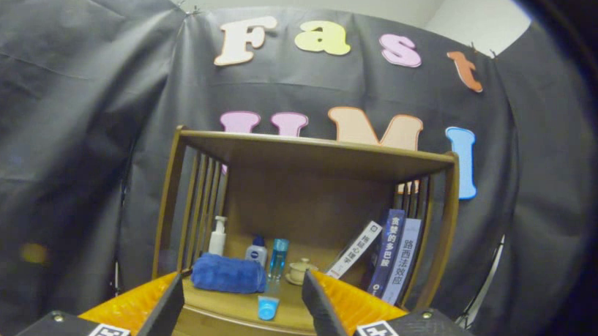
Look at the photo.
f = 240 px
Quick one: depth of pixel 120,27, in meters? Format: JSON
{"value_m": 0.627}

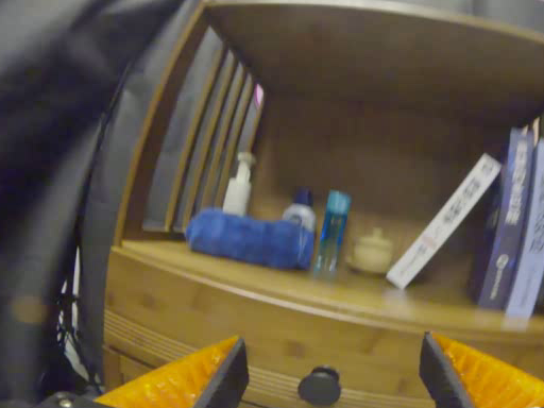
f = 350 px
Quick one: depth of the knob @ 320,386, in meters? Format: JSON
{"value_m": 0.269}

